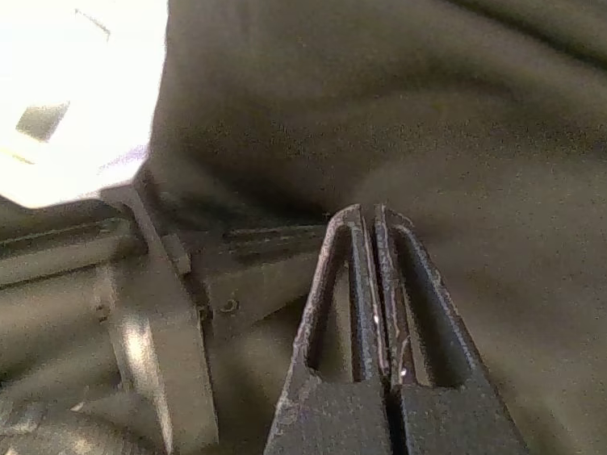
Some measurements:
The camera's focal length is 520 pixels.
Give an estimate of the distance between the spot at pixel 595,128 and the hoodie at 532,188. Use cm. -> ~3.4 cm
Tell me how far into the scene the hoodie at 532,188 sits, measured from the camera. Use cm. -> ~21.2 cm
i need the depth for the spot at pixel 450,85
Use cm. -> ~20.7 cm
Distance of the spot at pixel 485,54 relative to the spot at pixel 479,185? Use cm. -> ~5.5 cm
